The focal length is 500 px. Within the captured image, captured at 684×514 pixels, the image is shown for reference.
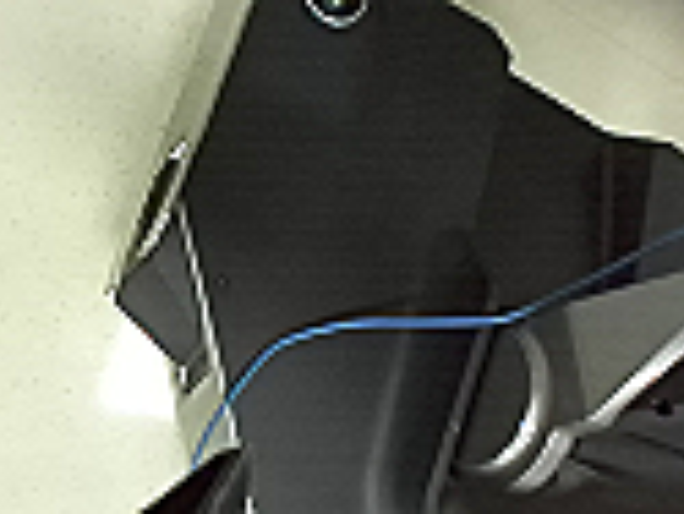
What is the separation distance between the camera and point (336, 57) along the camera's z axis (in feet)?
1.228

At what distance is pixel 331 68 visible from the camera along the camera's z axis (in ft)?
1.220

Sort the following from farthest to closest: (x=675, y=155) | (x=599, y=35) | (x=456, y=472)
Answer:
(x=599, y=35) > (x=675, y=155) > (x=456, y=472)

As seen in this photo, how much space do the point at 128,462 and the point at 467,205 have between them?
1.708 feet

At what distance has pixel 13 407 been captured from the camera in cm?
57.1

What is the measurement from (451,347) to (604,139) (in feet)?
1.124

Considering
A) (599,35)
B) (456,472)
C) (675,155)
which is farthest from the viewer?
(599,35)

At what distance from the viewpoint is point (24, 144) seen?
56.6 cm

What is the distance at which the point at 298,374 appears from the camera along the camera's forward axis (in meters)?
0.329

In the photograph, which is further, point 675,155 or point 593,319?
point 675,155

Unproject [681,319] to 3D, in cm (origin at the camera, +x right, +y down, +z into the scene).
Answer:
(18.0, 3.4, 27.4)

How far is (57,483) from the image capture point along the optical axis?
587 mm

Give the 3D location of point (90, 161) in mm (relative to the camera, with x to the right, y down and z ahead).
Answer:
(-307, -117, 589)

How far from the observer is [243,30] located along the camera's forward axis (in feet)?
1.141

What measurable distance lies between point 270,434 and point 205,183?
17.0 cm

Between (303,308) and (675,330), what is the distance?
21.4 cm

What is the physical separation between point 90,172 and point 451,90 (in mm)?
435

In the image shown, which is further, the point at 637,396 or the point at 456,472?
the point at 456,472

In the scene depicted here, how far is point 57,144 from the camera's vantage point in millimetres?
577

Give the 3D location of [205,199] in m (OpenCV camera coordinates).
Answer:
(-0.090, -0.038, 0.321)

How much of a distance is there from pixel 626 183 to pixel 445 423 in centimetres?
35.0

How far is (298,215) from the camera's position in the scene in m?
0.345

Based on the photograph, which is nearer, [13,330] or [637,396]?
[637,396]
